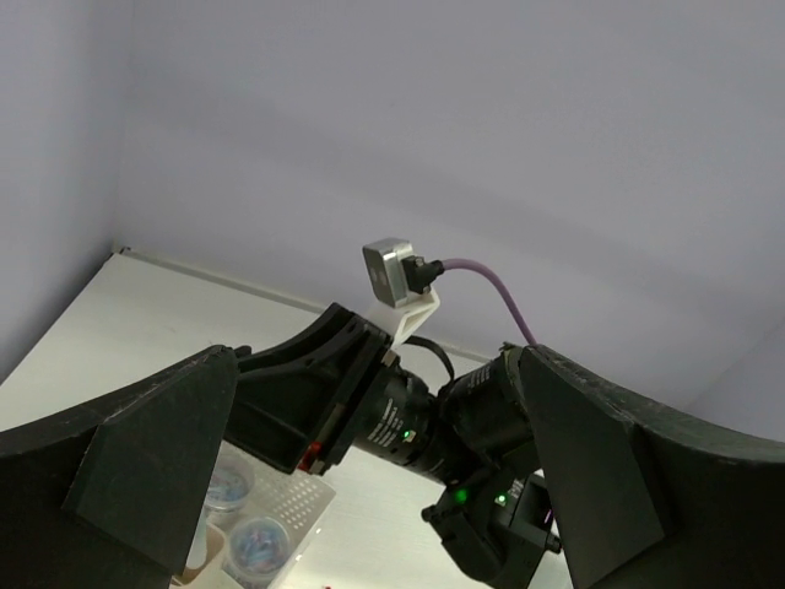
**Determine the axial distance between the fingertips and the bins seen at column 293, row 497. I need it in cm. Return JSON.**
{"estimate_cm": 6.3}

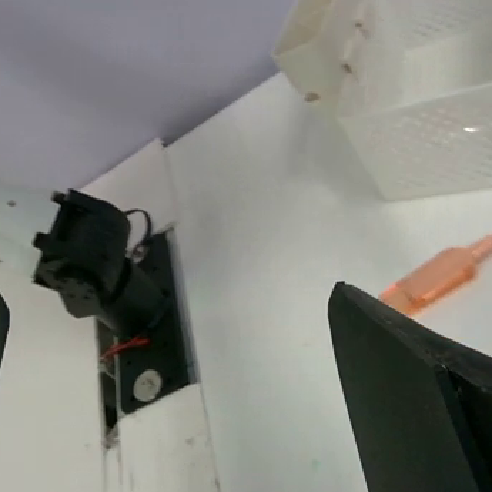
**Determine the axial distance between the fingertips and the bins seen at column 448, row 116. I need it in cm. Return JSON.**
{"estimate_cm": 21.7}

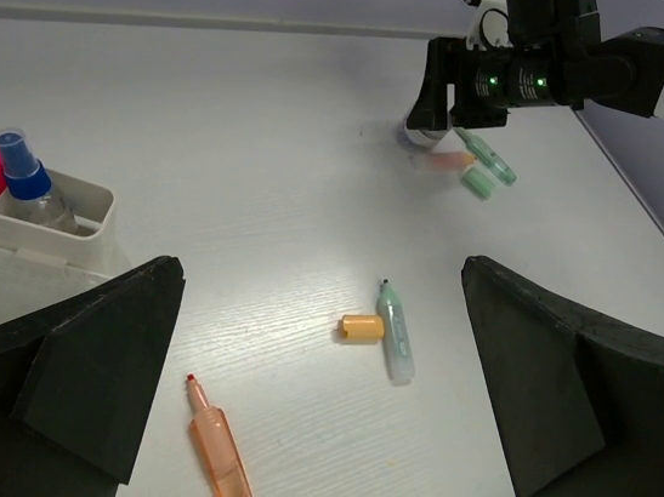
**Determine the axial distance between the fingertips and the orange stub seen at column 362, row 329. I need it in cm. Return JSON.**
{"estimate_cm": 11.7}

